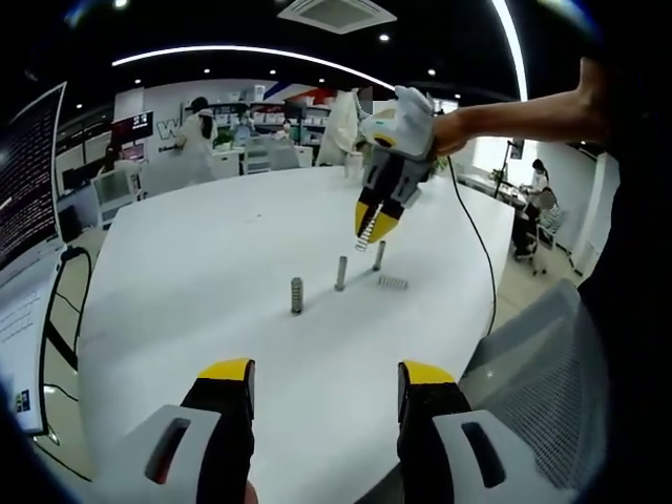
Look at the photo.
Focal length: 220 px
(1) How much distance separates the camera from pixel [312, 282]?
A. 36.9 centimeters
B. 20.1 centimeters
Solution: A. 36.9 centimeters
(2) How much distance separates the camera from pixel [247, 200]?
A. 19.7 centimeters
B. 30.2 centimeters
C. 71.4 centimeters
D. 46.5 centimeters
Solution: C. 71.4 centimeters
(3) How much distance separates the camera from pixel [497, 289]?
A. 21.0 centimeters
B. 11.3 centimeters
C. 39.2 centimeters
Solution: C. 39.2 centimeters
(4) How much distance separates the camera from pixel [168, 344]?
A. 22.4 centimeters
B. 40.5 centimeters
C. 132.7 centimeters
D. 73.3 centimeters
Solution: A. 22.4 centimeters
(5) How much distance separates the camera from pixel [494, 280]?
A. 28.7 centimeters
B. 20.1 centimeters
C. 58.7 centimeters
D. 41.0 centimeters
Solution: D. 41.0 centimeters
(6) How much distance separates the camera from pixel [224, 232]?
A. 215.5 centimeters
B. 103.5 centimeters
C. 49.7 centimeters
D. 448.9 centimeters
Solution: C. 49.7 centimeters
